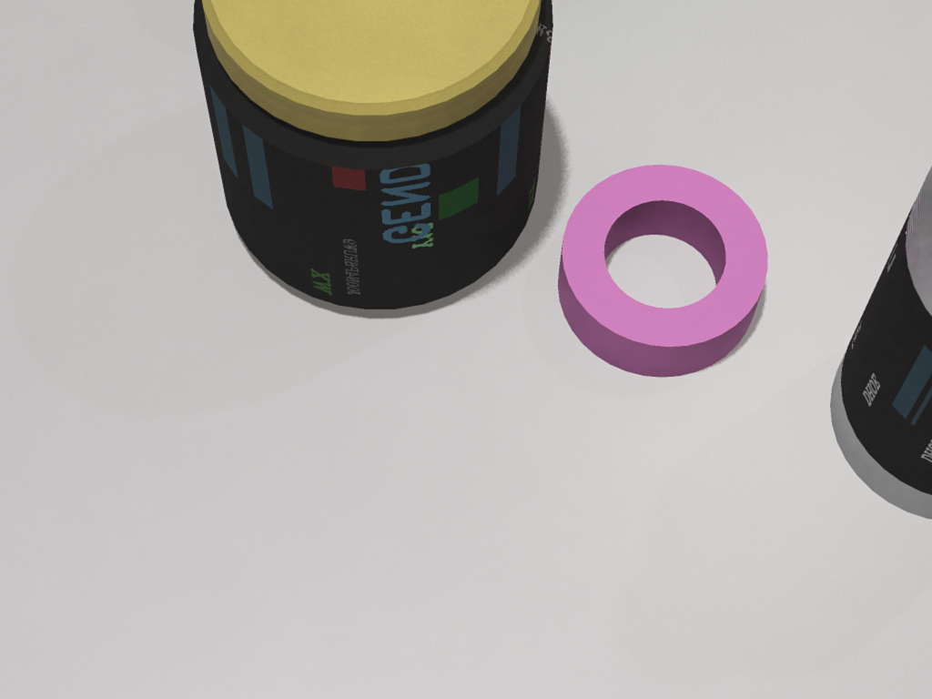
Q1. When you look at this photo, can you tell me which of the two, point (921,32) or point (531,140), is positioned farther away from the camera that took it?
A1. Point (921,32).

Q2. Point (653,401) or point (231,26), which one's closer?
A2. Point (231,26).

Q3. What's the distance to point (15,234) from the camera position? I need it in cm.
A3. 52.2 centimetres.

Q4. Can you tell how far point (410,12) is from the camera? I need it in cm.
A4. 43.7 centimetres.

Q5. depth of point (370,86)
I need it in cm.
A5. 42.8 centimetres.

